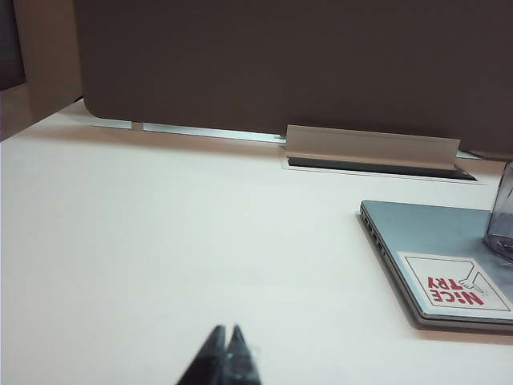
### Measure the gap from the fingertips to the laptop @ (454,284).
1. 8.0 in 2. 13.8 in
2.

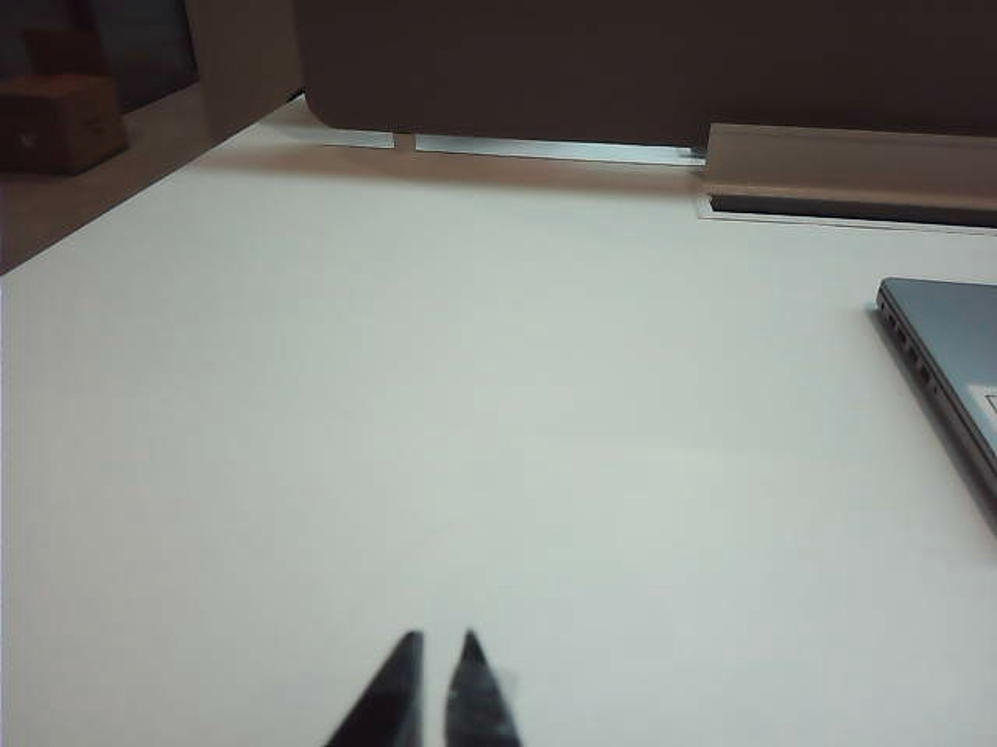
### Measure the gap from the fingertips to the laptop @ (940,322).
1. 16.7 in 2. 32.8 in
1.

